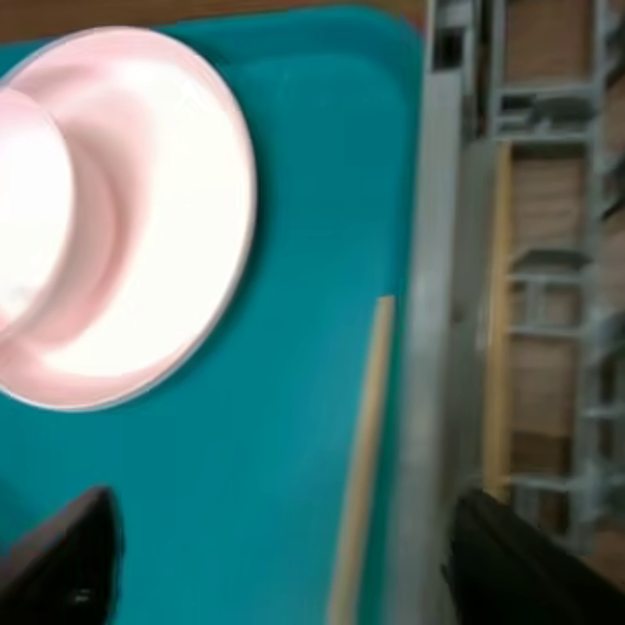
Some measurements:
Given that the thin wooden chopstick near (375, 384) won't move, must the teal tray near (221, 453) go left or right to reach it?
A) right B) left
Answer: A)
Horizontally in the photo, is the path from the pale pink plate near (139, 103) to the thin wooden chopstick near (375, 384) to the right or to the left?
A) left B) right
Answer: B)
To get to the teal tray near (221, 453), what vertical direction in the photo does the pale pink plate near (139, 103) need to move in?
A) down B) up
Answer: A)
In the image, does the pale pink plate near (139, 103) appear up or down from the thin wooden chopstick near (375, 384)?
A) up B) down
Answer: A)
